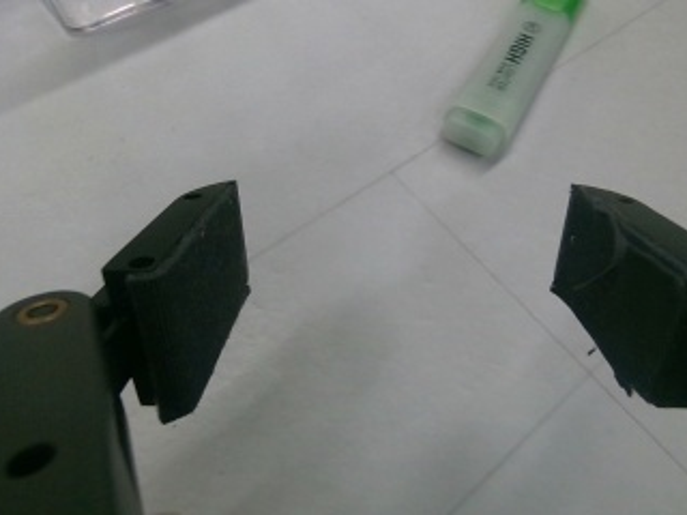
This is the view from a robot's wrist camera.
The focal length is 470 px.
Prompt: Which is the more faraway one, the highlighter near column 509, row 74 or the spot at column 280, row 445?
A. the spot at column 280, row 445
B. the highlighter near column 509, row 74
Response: B.

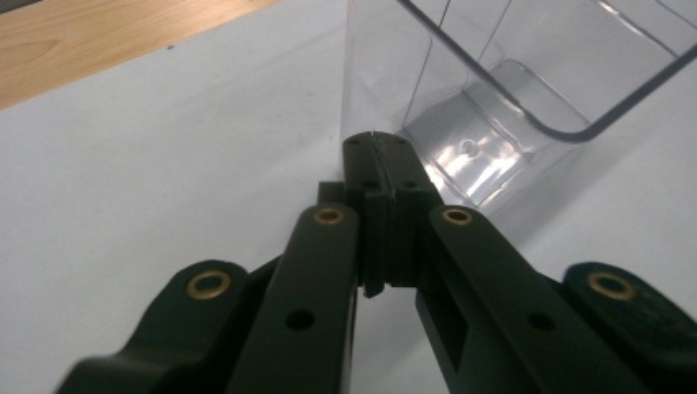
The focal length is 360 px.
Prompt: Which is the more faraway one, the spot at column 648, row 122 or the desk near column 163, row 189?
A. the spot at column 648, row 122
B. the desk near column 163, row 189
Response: A.

